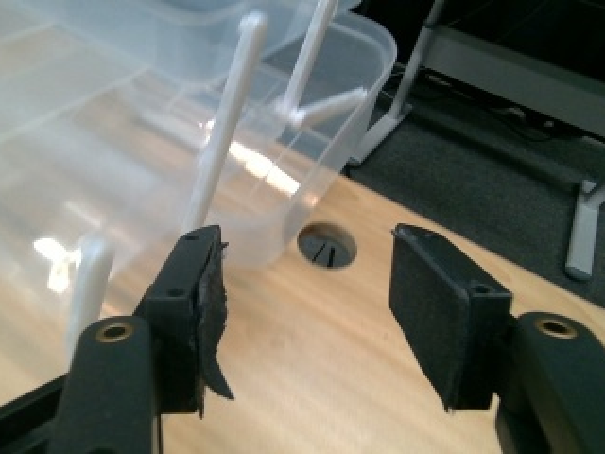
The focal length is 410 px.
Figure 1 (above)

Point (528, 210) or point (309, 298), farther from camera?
Point (528, 210)
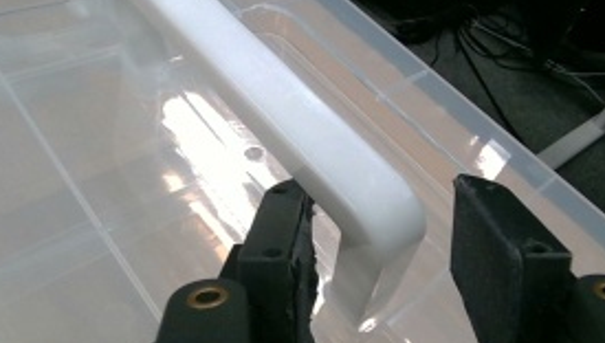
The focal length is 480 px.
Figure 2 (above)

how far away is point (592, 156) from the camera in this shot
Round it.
Roughly 141 centimeters
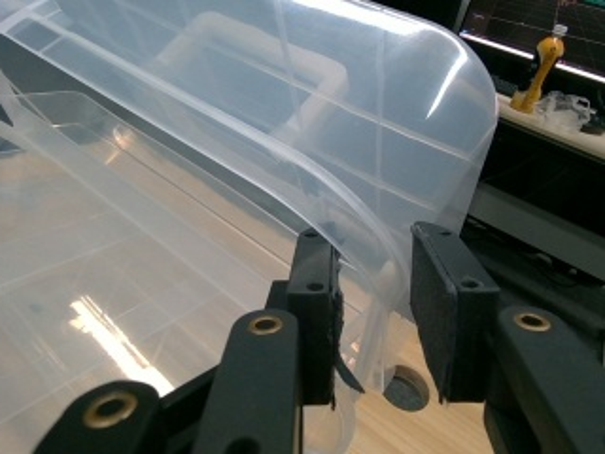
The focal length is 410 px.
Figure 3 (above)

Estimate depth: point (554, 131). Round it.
Roughly 97 centimeters
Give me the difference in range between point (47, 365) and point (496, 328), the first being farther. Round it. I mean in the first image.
Roughly 16 centimeters
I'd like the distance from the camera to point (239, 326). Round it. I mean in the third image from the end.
Roughly 28 centimeters
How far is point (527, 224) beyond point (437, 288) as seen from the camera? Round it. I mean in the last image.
Roughly 140 centimeters
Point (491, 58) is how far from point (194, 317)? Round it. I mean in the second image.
Roughly 178 centimeters
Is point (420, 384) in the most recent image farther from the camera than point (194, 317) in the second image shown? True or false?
True
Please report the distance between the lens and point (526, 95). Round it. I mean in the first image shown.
Roughly 142 centimeters
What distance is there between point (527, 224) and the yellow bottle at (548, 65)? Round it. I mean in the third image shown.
Roughly 67 centimeters
